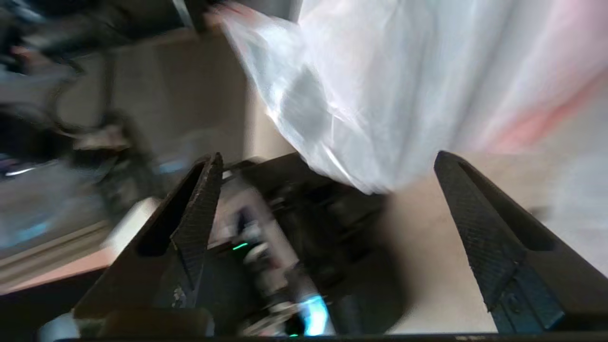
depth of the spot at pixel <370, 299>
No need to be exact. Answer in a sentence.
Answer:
The camera is 0.56m from the spot at pixel <370, 299>.
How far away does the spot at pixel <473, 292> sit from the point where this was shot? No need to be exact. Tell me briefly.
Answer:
About 0.50m from the camera.
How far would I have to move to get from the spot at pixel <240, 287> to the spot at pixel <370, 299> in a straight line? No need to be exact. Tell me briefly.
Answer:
Just about 0.24m.
